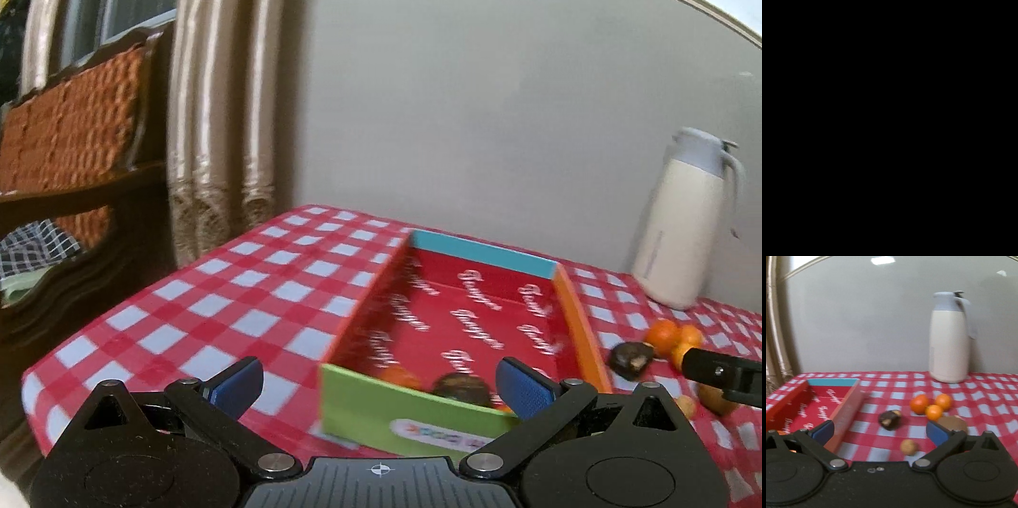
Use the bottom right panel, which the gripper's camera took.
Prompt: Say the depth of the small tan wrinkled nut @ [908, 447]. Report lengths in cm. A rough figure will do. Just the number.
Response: 19

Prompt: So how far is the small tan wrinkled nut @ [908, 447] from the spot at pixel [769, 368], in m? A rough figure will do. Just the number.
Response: 0.72

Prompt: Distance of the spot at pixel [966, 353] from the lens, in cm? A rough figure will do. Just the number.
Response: 38

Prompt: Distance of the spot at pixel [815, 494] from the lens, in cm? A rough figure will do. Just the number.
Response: 3

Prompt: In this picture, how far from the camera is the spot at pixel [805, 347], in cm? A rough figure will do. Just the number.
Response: 60

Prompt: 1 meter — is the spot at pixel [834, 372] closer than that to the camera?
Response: Yes.

